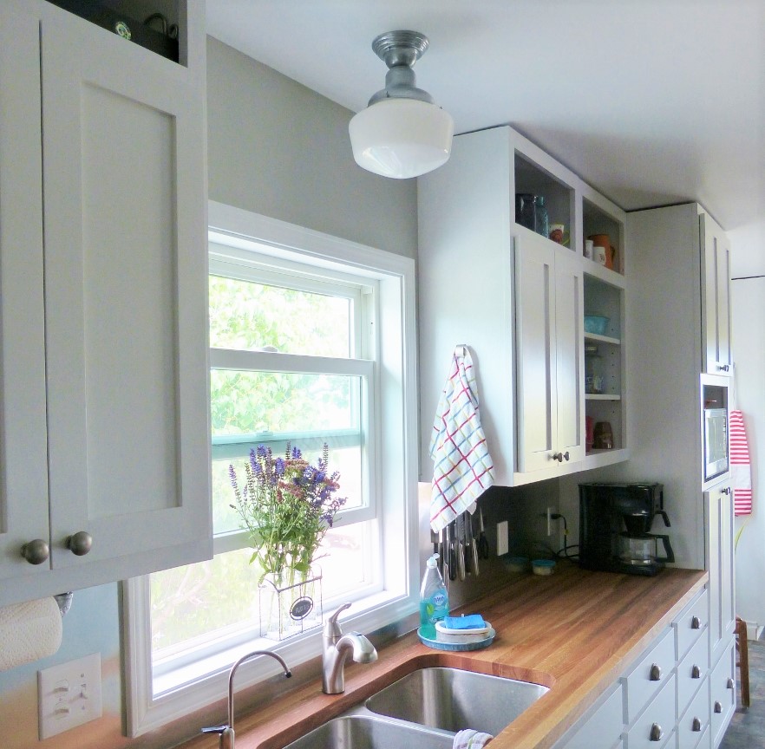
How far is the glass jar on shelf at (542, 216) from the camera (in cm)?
259.4
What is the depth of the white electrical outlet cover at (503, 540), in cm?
310.5
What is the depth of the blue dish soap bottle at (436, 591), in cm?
233.8
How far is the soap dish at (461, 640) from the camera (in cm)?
224.0
